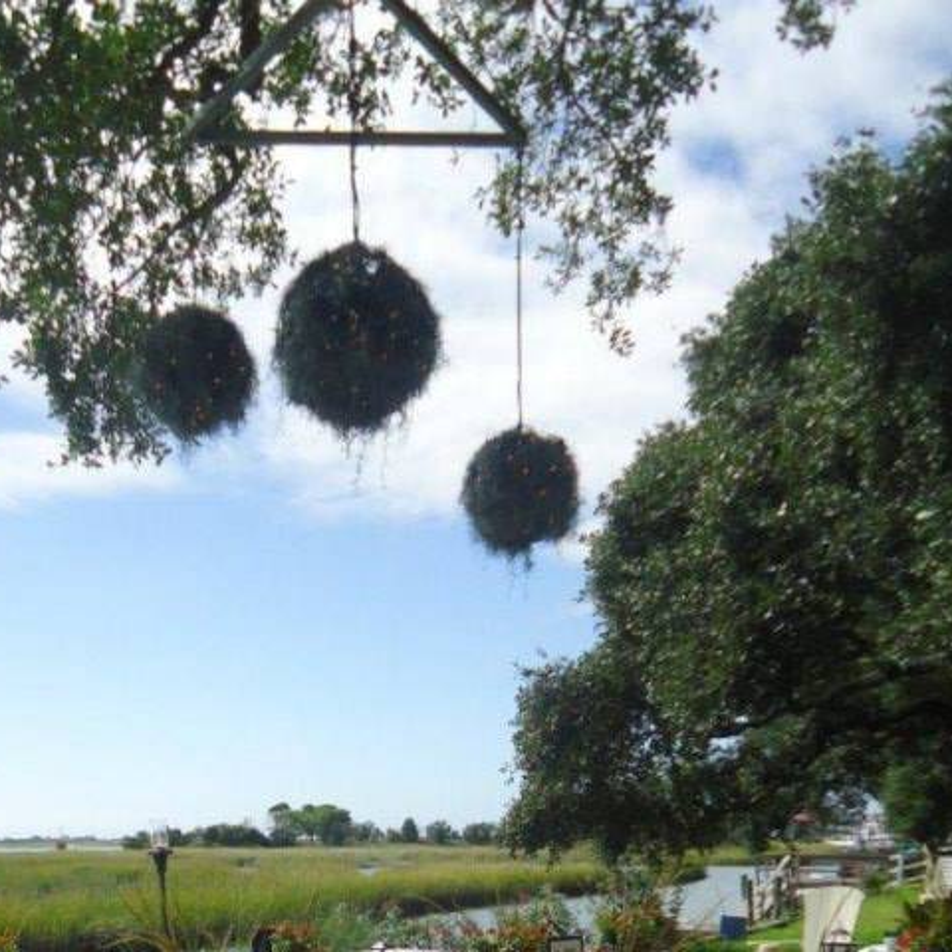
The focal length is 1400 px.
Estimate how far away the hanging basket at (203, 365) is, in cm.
275.8
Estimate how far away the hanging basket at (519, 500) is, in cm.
295.1
